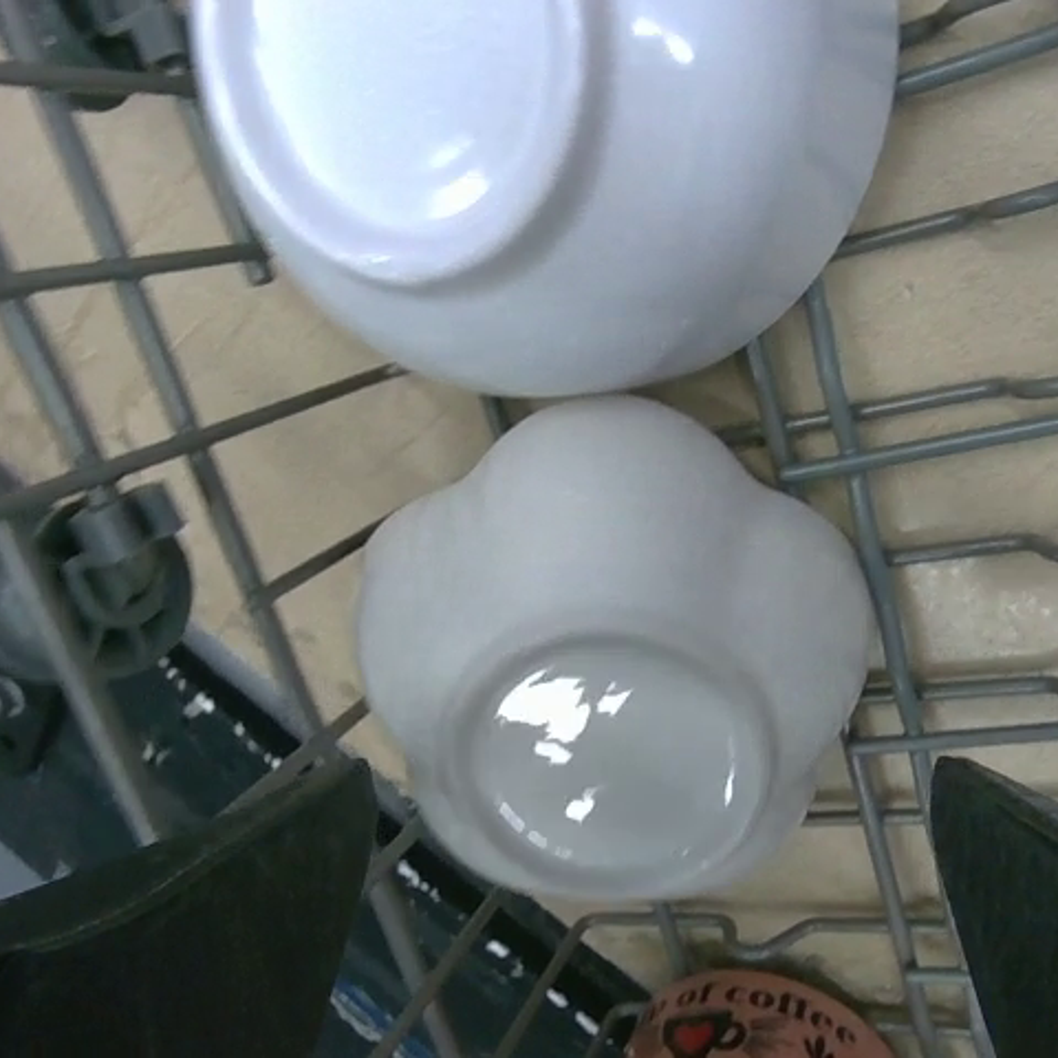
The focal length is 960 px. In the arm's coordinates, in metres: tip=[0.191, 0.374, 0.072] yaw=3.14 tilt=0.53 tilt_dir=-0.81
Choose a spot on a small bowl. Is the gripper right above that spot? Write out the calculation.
Small bowl: at (613, 664)
Going straight down, the gripper lands at: (657, 759)
Error right in the image ≈ -0.009 m
Error up in the image ≈ 0.013 m
Image right, in the arm's axes = (cos(yaw), sin(yaw)) = (cos(3.14), sin(3.14)) = (-1.000, 0.002)
Image up, in the arm's axes = (-sin(yaw), cos(yaw)) = (-0.002, -1.000)
Move = error right * image right + error up * image up = -0.009 * (-1.000, 0.002) + 0.013 * (-0.002, -1.000) = (0.009, -0.013) m
New position = tip + move = (0.191, 0.374) + (0.009, -0.013) = (0.200, 0.361) m
Length of the move = sqrt(0.009^2 + (-0.013)^2) = 0.016 m
Lined up (within 0.02 m)? 0.016 < 0.02, so yes
